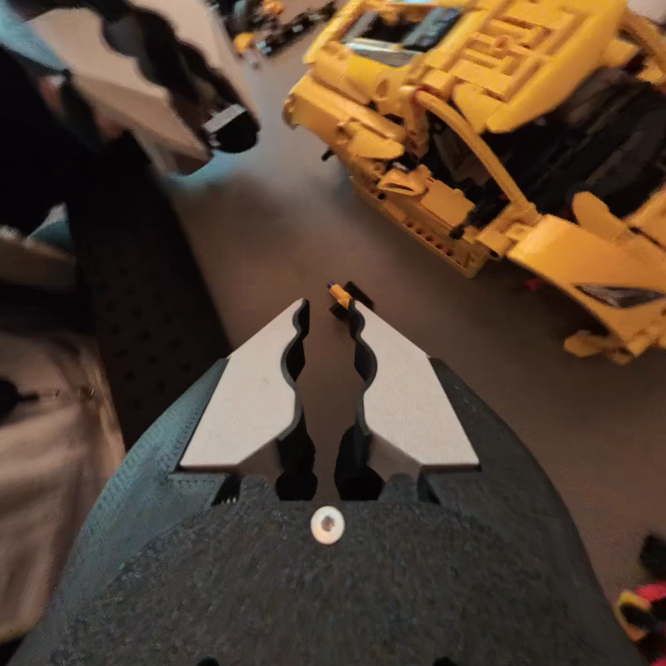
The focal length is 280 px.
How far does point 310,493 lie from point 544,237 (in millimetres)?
182

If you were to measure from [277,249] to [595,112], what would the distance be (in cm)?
18.7

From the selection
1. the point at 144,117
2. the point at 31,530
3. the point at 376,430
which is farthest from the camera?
the point at 31,530

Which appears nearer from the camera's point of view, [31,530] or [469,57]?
[469,57]

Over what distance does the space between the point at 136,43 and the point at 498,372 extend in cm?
27.2

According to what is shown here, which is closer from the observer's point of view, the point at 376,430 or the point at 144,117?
the point at 376,430

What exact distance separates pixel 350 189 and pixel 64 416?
26.3 centimetres

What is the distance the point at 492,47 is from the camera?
11.9 cm

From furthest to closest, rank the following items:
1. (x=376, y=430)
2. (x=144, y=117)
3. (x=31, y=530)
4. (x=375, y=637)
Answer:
(x=31, y=530)
(x=144, y=117)
(x=376, y=430)
(x=375, y=637)

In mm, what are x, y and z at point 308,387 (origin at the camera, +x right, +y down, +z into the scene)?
(-16, 36, 187)

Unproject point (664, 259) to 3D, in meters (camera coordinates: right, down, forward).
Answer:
(0.131, -0.029, 0.111)

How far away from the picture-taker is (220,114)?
0.121 m

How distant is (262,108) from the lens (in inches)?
9.71

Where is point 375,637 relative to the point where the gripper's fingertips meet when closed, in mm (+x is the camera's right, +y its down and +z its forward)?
(7, 57, -114)

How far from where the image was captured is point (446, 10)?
13.3cm

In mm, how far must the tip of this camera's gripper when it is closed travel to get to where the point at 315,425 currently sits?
81

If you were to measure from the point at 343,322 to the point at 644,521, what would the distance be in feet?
0.572

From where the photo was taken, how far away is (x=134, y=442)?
19.6 centimetres

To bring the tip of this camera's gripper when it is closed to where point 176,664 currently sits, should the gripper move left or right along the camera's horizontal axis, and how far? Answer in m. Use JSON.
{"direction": "left", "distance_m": 0.019}

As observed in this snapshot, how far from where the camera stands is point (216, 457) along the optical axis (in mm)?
65

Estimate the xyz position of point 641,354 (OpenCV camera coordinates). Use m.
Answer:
(0.153, 0.011, 0.139)

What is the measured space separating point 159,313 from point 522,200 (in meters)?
0.236

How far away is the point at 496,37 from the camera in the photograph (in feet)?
0.404

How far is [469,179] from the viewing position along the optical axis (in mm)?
142

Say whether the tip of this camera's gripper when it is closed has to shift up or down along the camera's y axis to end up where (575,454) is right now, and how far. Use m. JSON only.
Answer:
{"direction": "down", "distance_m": 0.076}

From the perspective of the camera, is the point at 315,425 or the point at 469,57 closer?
the point at 469,57

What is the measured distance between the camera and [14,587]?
0.469 feet
